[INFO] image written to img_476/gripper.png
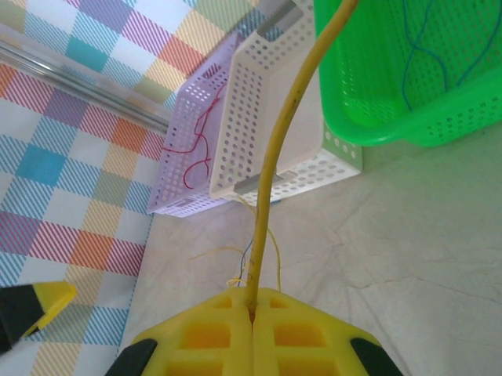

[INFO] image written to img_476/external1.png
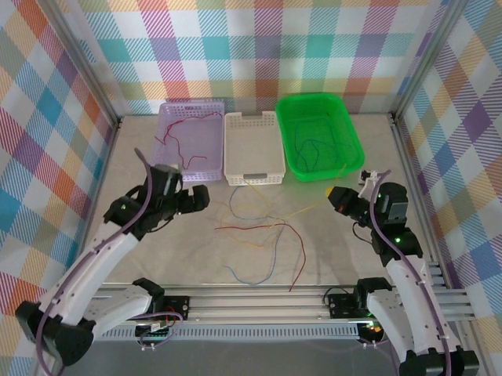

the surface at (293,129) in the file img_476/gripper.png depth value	47.4 cm
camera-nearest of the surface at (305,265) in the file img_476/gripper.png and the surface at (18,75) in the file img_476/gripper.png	The surface at (305,265) in the file img_476/gripper.png
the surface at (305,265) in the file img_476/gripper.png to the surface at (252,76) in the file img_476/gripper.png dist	36.0 cm
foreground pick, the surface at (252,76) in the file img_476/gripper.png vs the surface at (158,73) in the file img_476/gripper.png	The surface at (252,76) in the file img_476/gripper.png
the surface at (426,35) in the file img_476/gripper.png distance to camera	33.4 cm
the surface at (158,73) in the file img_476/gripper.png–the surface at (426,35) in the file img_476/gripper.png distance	62.6 cm
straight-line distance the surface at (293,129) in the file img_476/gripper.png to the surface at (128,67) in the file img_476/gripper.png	52.4 cm
